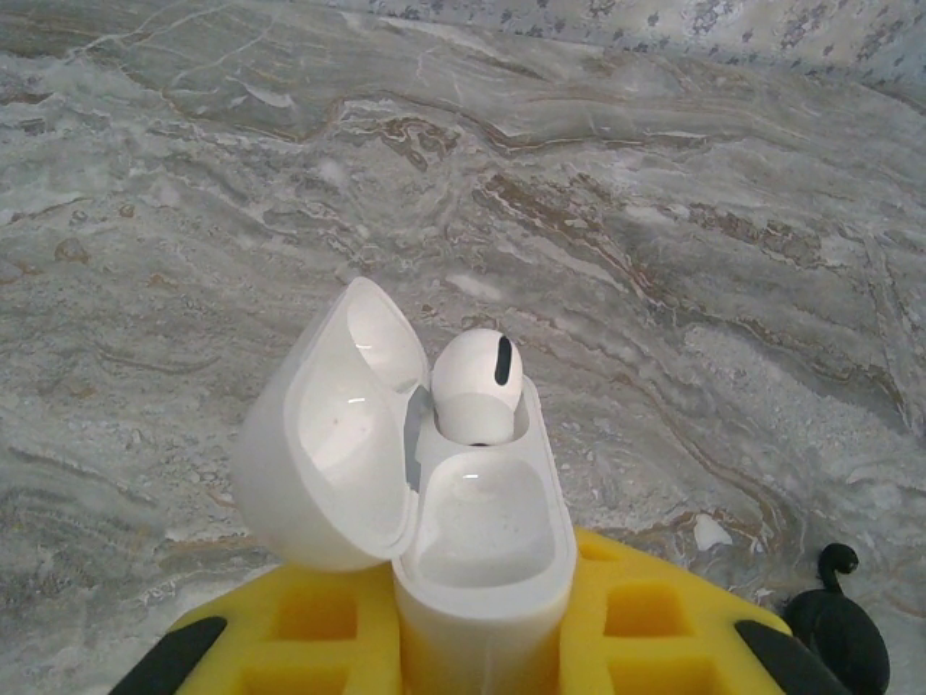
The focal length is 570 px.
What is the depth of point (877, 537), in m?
0.315
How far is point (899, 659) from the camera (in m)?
0.282
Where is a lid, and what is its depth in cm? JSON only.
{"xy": [326, 498], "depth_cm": 5.9}
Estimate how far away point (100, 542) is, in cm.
21.2
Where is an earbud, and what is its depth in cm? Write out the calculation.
Location: (478, 377)
Endpoints: (431, 387), (521, 387)
Apparent size = 521 − 431 = 90 px
Actual size ≈ 1.3 cm
Depth = focal length × actual size ÷ apparent size = 570 × 1.3 ÷ 90 = 8.2 cm
